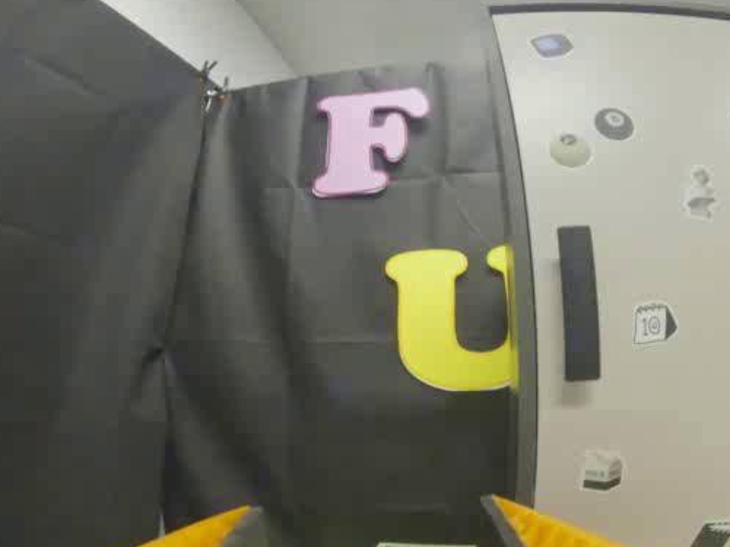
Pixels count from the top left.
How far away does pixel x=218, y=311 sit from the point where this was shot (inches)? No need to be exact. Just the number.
42
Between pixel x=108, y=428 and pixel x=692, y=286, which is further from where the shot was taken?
pixel x=108, y=428
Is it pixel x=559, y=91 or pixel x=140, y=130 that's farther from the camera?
pixel x=140, y=130
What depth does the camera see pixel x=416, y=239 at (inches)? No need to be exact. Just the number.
40
